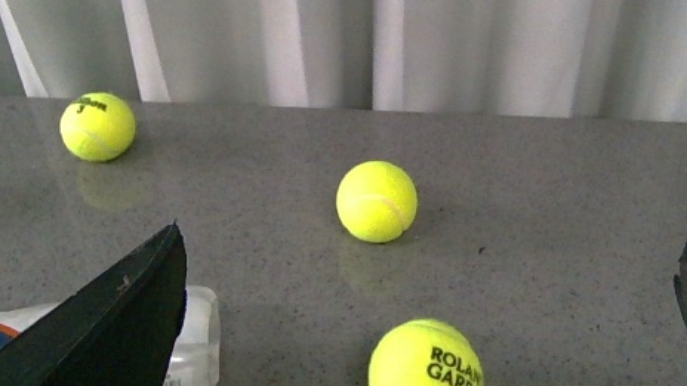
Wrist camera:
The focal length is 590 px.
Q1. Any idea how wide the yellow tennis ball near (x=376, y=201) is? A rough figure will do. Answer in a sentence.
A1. Measured across, the yellow tennis ball near (x=376, y=201) comes to 7 cm.

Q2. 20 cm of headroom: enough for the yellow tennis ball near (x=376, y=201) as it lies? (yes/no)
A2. Yes.

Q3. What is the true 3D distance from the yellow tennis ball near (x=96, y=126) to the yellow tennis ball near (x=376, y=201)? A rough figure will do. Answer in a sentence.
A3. The straight-line distance between the yellow tennis ball near (x=96, y=126) and the yellow tennis ball near (x=376, y=201) is 30 cm.

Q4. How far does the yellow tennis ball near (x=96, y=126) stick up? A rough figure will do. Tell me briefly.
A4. The yellow tennis ball near (x=96, y=126) stands 6 cm high.

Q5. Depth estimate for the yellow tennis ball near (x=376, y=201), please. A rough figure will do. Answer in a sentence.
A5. In this image, the depth of the yellow tennis ball near (x=376, y=201) is roughly 47 cm.

